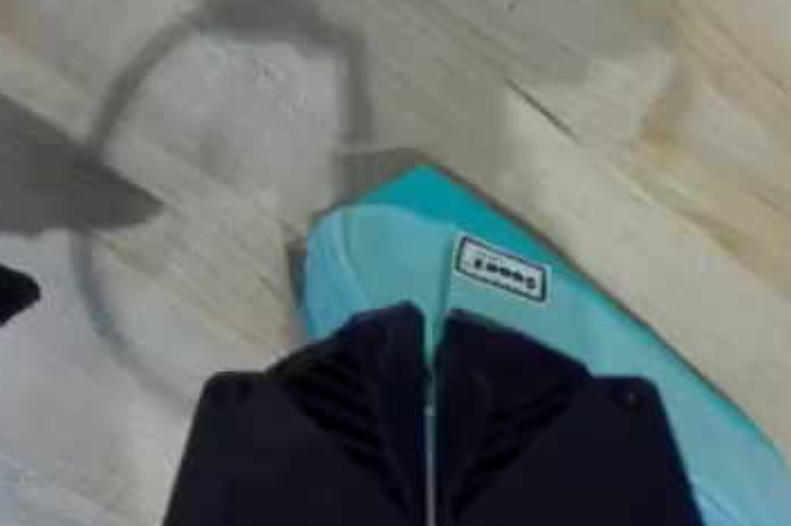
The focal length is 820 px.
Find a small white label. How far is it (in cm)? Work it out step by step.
Location: (487, 263)
Opposite edges: (455, 252), (547, 287)
Span in the image = sqrt((547 - 455)^2 + (287 - 252)^2) = 98 px
True span: about 3.3 cm
Depth = focal length * true span / span in the image = 820 * 3.3 / 98 = 27.6 cm
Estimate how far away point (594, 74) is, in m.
0.30
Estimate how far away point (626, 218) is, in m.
0.32
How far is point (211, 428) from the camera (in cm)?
13.3
